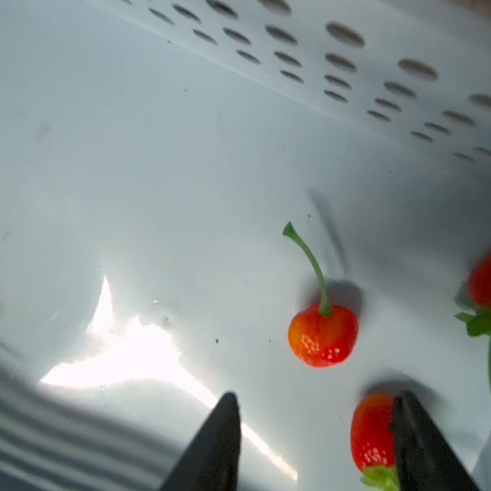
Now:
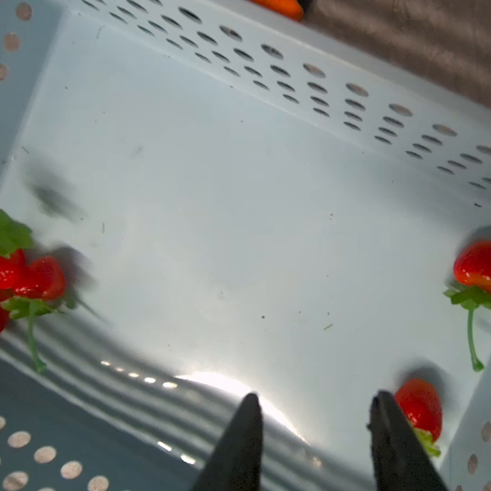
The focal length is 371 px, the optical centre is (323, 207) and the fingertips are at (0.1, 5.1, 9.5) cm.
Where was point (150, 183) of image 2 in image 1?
[63, 175]
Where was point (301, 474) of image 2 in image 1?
out of view
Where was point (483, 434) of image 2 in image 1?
out of view
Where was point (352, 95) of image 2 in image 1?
[338, 47]
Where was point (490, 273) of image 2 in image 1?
out of view
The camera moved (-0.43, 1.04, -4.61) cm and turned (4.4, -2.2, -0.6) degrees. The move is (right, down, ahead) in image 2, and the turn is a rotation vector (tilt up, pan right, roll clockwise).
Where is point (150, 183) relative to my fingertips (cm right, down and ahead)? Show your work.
Match in image 1: (63, 175)
Lens distortion: small
With the camera's turn undone = (63, 175) rotated by (-4.4, 2.2, 0.6) degrees = (85, 201)
Parallax in x = 85 - 150 = -65 px
Pixels from centre = 85 - 323 = -238 px
Depth = (focal length * move right - pixels from centre * move ahead) / parallax = (371 * (-0.43) - (-238) * (-4.61)) / (-65) = (-159.53 - 1097.18) / (-65) = -1256.71 / (-65) = 19.3 cm
Right of the camera = (x - centre x) * depth / focal length = (150 - 323) * 19.3 / 371 = -9.0 cm
Down from the camera = (y - centre y) * depth / focal length = (183 - 207) * 19.3 / 371 = -1.2 cm
Offset = (right, down, depth) - fingertips = (-9.0, -1.2, 19.3) - (0.1, 5.1, 9.5) = (-9.1, -6.3, 9.8) cm
Is that point where the fingertips would close? no
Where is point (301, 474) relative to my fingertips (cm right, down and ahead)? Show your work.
Match in image 1: out of view, so can't triangulate
Estimated depth ~ 18.9 cm
Right of the camera ~ -1.1 cm
Down from the camera ~ 12.7 cm
Offset = (right, down, depth) - fingertips = (-1.1, 12.7, 18.9) - (0.1, 5.1, 9.5) = (-1.2, 7.6, 9.4) cm
Is that point where the fingertips would close? no
